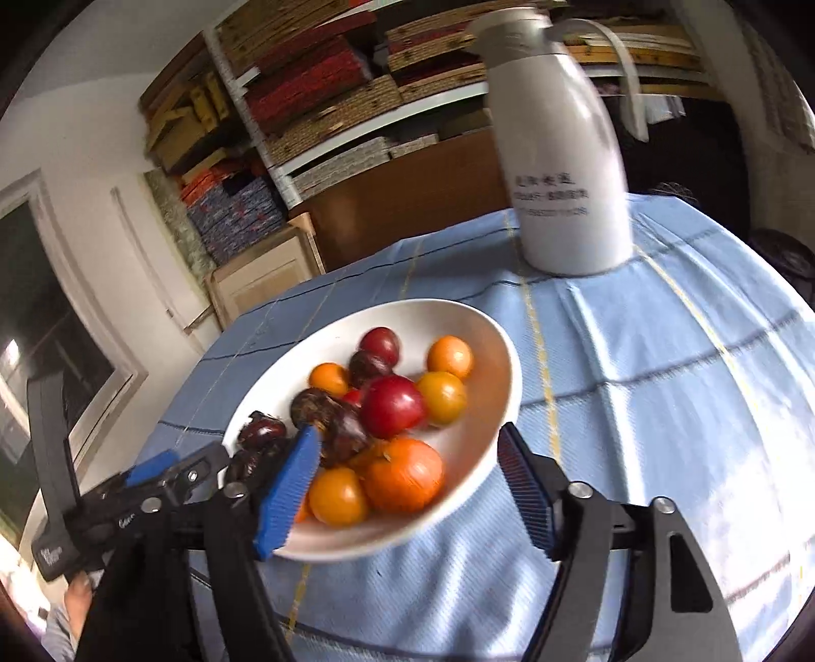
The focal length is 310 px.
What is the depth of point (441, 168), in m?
0.961
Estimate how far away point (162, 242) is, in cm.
108.6
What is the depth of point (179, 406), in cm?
43.5
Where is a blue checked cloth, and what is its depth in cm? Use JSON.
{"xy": [669, 370], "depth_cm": 16.8}
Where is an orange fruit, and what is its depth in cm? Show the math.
Position in the image: (451, 355)
Edge pixels: (429, 350), (472, 361)
Size in pixels = √((472 − 429)² + (361 − 350)²) = 44 px
Real size ≈ 3.3 cm
Depth = focal length × real size ÷ size in pixels = 310 × 3.3 ÷ 44 = 23.2 cm
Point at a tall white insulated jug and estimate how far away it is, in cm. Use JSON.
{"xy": [559, 150], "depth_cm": 22.6}
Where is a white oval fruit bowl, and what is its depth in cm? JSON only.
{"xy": [465, 444], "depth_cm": 19.1}
